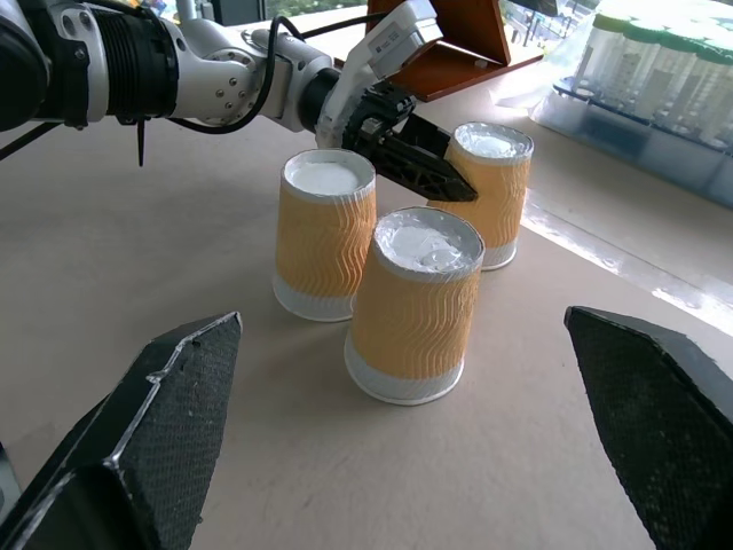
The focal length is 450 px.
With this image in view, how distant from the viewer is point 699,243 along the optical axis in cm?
37.1

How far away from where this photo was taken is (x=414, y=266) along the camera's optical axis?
21.1 cm

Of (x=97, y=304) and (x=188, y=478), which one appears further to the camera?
(x=97, y=304)

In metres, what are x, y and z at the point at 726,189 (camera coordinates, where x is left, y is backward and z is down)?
(-0.339, -0.412, -0.079)

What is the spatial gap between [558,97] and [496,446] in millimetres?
421

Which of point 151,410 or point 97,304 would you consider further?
point 97,304

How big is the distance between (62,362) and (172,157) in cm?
22.8

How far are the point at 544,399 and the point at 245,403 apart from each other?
0.162 metres

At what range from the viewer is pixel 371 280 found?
0.752 feet

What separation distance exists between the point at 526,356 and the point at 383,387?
90 mm

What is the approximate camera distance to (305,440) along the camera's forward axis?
0.734 ft

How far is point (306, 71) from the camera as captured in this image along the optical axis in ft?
1.018

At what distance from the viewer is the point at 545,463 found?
22.0cm

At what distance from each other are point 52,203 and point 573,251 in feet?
1.346

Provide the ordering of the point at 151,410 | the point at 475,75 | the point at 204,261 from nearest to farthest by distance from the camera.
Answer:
the point at 151,410 < the point at 204,261 < the point at 475,75

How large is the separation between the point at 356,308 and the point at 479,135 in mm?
143

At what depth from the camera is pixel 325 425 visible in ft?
0.756

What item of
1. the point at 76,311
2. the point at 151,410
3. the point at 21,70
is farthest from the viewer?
the point at 76,311

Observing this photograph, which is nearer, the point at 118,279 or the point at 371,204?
the point at 371,204

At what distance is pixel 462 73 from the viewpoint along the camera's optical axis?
1.946 ft

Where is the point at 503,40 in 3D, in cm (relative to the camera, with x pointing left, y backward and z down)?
(-18.7, -58.2, -30.6)

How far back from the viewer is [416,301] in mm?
217

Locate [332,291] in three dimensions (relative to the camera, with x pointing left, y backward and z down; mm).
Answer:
(16, -273, 10)
